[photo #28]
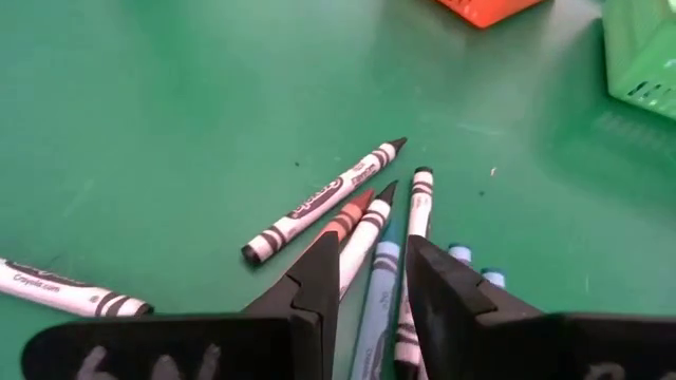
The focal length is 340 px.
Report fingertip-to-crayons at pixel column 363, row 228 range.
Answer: 3 cm.
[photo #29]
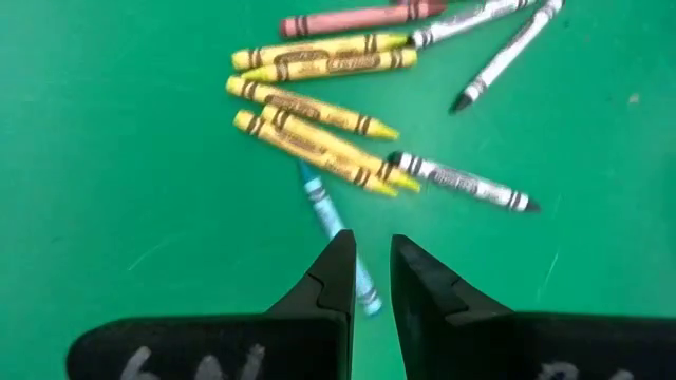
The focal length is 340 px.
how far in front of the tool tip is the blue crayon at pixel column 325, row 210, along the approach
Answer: 6 cm.
